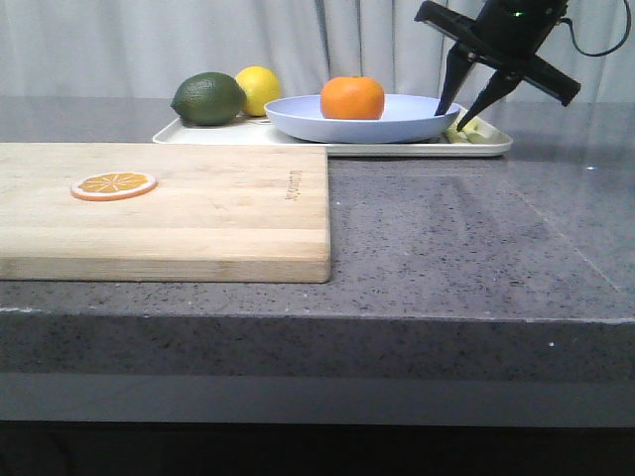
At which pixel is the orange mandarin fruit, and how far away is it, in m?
(341, 97), 0.532 m
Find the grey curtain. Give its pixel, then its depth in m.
(49, 48), 0.803 m
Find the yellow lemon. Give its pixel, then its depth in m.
(261, 86), 0.643 m
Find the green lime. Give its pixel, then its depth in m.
(205, 98), 0.586 m
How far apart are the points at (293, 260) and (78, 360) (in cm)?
12.5
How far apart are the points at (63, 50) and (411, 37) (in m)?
0.573
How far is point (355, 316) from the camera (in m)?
0.246
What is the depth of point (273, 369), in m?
0.257
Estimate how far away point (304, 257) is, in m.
0.266
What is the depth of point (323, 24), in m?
0.797
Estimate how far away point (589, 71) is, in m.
0.837
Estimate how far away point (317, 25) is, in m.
0.777
